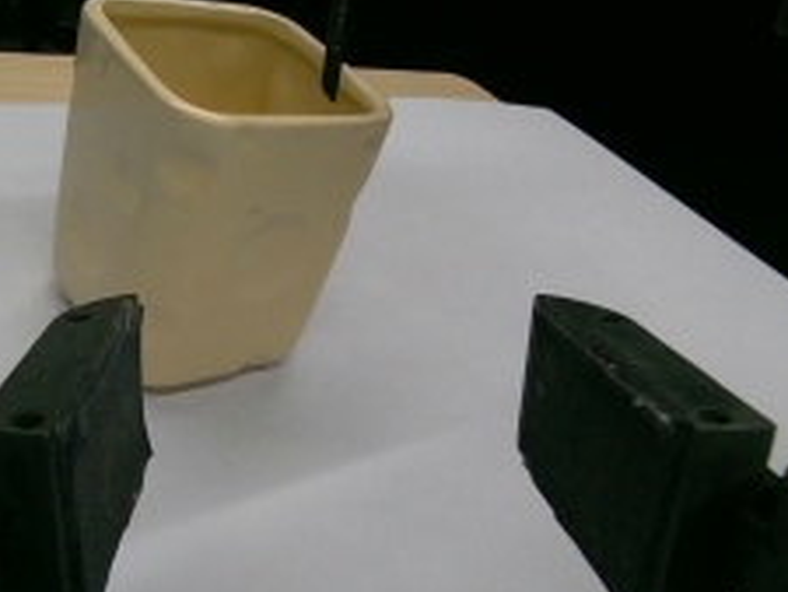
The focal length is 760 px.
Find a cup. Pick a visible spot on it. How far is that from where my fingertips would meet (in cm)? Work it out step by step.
Where the fingertips would meet: pixel (355, 368), depth ~ 11.2 cm
Cup: pixel (218, 159), depth ~ 20.8 cm
Forward = object depth - fingertip depth = 20.8 - 11.2 = 9.6 cm
Right of the fingertips ~ -2.9 cm
Down from the fingertips ~ -5.5 cm
Straight-line distance = sqrt(forward**2 + right**2 + down**2) = sqrt(9.6**2 + (-2.9)**2 + (-5.5)**2) = 11.4 cm
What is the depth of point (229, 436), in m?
0.270
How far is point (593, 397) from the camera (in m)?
0.091
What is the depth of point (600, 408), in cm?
8.9
